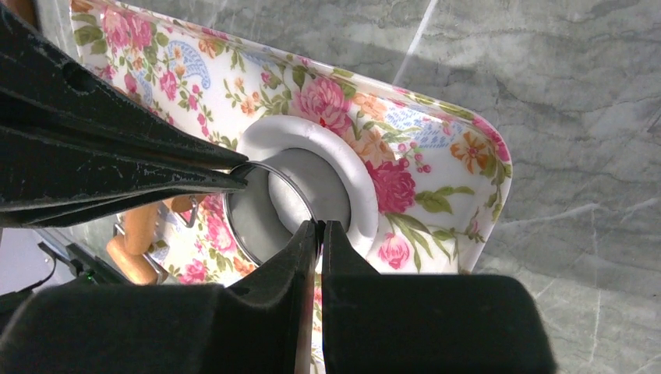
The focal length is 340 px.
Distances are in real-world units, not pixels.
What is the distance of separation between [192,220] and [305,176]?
0.151m

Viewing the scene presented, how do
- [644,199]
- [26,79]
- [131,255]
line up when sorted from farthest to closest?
[131,255], [644,199], [26,79]

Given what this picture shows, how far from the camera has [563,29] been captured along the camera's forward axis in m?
0.101

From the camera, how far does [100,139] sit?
0.100 metres

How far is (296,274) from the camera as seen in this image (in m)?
0.085

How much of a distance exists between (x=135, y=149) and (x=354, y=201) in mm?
88

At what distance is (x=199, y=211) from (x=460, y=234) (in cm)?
19.1

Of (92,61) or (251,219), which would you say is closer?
(251,219)

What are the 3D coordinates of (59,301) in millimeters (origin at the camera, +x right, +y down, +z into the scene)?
(-27, 11, 33)

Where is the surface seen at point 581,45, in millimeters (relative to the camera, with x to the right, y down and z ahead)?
(73, -42, 100)

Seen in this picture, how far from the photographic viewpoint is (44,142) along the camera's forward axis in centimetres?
8.3

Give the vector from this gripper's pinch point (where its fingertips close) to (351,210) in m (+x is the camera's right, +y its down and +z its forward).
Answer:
(0.013, -0.007, 0.011)

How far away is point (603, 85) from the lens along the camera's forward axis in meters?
0.101

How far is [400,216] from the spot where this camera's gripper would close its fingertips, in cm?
3.6

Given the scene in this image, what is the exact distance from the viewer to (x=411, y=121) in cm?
13.6

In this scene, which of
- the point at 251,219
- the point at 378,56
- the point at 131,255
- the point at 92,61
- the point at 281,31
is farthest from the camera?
the point at 131,255

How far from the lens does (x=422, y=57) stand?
5.01 inches

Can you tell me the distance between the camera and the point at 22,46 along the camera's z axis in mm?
78

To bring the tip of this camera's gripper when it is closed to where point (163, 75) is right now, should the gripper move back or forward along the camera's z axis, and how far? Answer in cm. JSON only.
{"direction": "forward", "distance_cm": 6.9}

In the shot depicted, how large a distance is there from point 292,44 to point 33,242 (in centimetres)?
73.9

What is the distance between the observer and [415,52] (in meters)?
0.128

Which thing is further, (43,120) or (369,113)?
(369,113)

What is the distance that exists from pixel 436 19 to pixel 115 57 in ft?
0.772

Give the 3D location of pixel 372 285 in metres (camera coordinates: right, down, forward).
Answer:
(0.004, 0.010, 0.034)

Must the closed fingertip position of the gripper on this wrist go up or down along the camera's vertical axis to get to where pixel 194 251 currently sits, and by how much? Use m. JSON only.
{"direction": "down", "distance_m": 0.037}

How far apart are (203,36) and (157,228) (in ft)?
0.669

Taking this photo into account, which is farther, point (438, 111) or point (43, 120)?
point (438, 111)
